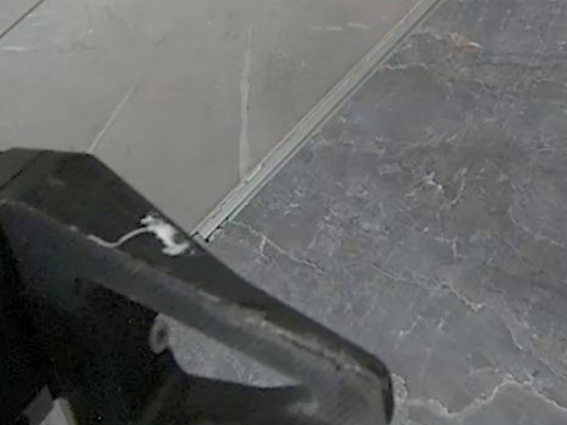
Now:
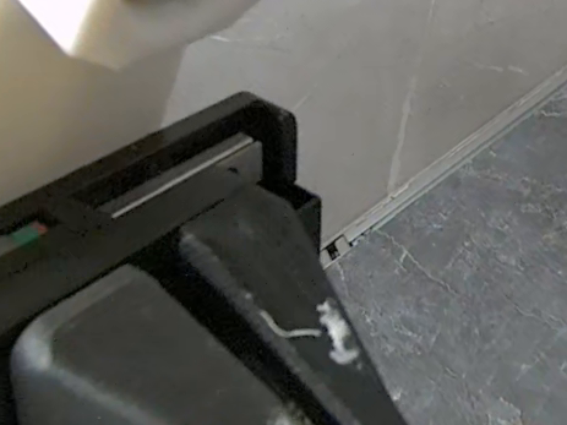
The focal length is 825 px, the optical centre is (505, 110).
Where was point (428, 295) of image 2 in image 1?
[293, 279]
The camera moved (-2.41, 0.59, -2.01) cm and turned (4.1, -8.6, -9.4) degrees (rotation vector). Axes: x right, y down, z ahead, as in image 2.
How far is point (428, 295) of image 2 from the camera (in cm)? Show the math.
Match in image 1: (293, 279)
Lens distortion: small, but non-square pixels can throw off triangulation
Estimated depth ≈ 60.5 cm
